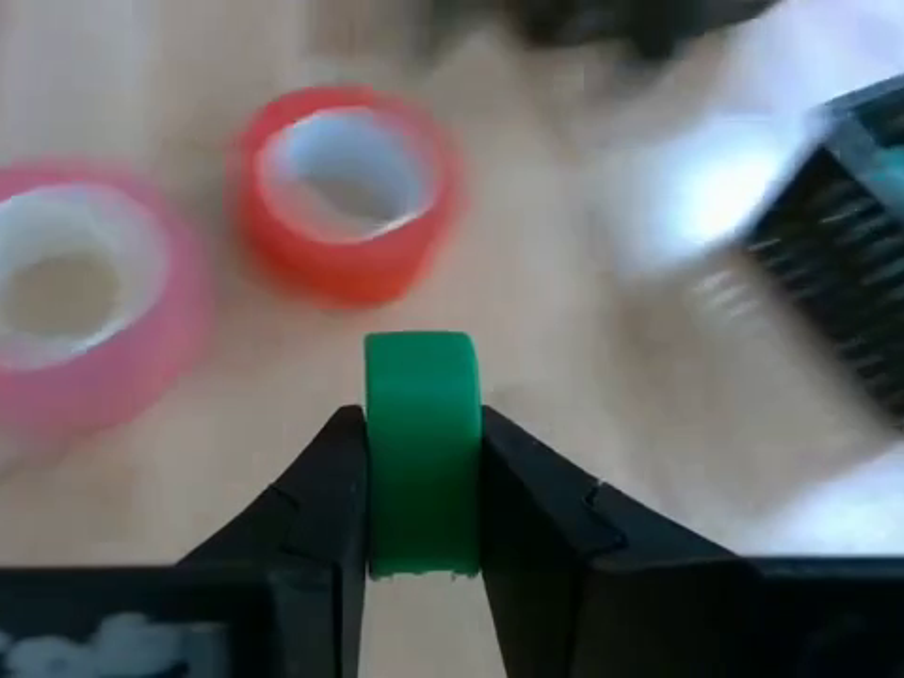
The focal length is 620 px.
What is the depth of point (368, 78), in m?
0.218
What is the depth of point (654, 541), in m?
0.064
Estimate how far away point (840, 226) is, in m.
0.181
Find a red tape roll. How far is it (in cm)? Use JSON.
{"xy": [349, 168], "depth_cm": 18.9}
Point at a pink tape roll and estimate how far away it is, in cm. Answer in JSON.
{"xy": [57, 385], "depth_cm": 12.7}
